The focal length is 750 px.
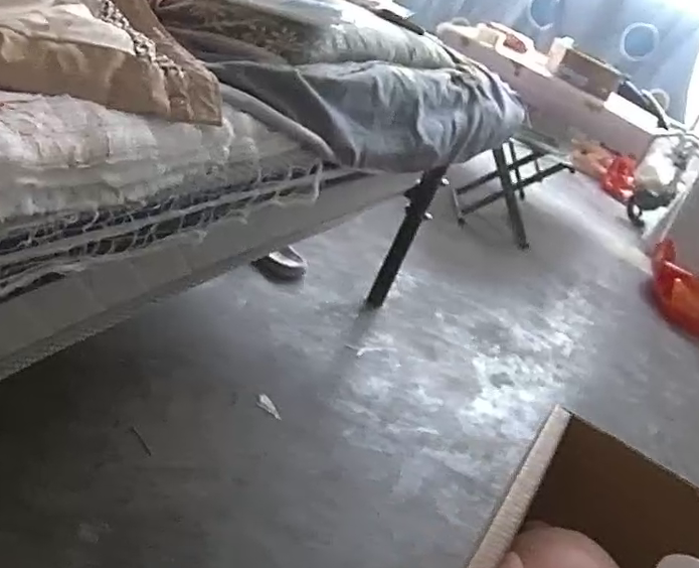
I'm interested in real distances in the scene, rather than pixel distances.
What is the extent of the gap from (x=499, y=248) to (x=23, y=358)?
161.6 centimetres

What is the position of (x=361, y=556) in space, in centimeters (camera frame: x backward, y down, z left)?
(-94.0, 35.2, -1.3)

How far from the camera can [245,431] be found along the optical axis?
106.7 cm

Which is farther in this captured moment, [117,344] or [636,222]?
[636,222]

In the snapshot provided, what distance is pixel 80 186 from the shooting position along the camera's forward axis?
0.463 meters

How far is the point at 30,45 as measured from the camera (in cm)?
45.7

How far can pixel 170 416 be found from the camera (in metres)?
1.037

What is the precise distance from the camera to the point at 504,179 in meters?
2.165

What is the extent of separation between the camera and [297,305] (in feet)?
4.662

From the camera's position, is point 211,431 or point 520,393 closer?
point 211,431

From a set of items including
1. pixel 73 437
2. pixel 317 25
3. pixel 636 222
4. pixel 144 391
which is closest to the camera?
pixel 317 25

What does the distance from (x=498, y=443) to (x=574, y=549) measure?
961 mm

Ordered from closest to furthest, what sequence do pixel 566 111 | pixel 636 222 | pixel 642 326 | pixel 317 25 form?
pixel 317 25, pixel 642 326, pixel 566 111, pixel 636 222

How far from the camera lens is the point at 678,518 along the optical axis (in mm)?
383

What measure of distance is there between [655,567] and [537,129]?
2160 mm

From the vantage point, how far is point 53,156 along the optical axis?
1.428ft

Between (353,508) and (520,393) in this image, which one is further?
(520,393)

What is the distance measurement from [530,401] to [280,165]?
3.031 feet

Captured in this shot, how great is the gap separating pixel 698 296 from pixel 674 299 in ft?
0.331

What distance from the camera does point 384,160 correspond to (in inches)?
34.28

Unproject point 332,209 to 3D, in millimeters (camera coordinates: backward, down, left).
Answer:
(-1112, -109, 26)

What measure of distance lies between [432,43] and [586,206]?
6.370 ft

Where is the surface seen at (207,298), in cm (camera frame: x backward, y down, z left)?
(-133.1, 2.2, 25.1)
